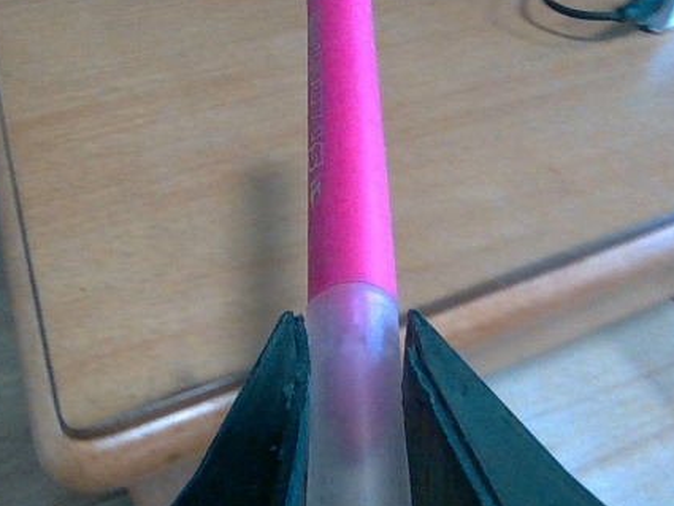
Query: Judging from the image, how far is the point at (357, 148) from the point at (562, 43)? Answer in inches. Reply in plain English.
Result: I get 9.9 inches.
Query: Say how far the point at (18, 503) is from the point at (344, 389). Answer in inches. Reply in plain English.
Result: About 27.0 inches apart.
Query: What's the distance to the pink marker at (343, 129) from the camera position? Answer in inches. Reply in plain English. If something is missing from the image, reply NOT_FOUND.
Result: Somewhere near 5.1 inches.
